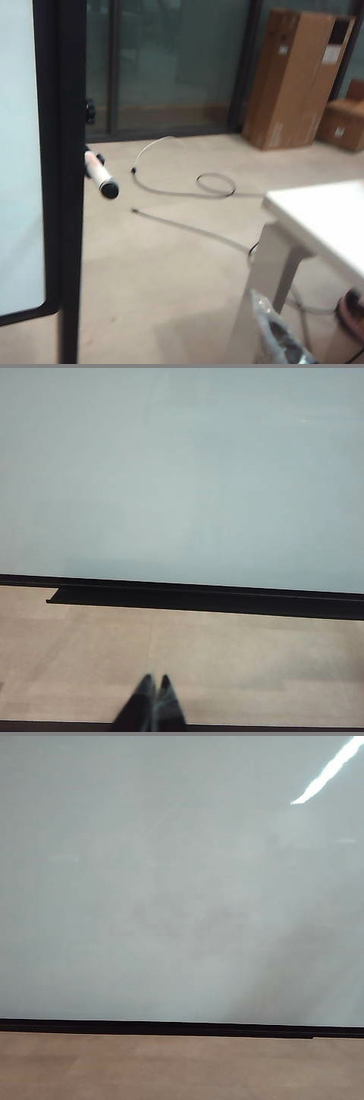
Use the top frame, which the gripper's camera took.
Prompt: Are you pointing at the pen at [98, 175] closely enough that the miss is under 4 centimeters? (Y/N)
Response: N

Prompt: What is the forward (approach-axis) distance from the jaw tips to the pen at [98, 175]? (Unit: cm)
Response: 18.9 centimeters

